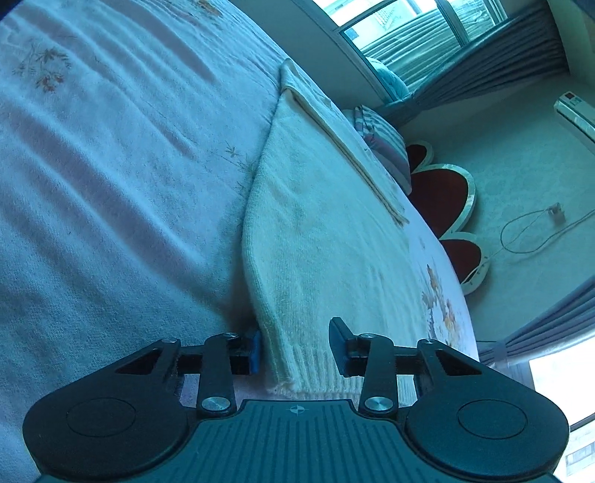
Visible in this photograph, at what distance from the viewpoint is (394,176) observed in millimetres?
1588

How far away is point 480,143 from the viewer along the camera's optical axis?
5.567ft

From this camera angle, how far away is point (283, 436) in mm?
54

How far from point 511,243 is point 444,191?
1.978 feet

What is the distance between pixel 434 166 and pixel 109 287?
2177mm

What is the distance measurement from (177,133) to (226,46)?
22.7cm

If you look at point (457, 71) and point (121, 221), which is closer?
point (121, 221)

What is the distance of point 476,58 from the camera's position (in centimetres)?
138.4

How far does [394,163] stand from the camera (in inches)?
61.55

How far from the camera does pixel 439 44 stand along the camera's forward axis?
2115 mm

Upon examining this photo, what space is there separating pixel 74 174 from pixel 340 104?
7.278 ft

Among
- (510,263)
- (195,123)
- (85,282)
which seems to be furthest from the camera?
(510,263)

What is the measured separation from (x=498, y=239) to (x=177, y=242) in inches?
69.02

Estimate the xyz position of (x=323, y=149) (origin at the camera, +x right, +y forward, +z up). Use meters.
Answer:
(0.035, 0.347, 0.143)

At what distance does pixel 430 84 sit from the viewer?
5.417 feet

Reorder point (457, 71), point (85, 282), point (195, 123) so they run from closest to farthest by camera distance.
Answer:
point (85, 282)
point (195, 123)
point (457, 71)

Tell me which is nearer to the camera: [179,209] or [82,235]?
[82,235]

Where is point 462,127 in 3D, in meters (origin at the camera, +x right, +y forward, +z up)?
(1.413, 1.880, 1.112)

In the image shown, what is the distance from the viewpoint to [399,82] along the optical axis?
79.87 inches

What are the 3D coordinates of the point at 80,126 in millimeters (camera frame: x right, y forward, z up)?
(-113, 100, 69)

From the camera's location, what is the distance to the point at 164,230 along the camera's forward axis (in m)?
0.130

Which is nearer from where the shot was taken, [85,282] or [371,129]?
[85,282]

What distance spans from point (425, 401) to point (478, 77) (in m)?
2.516
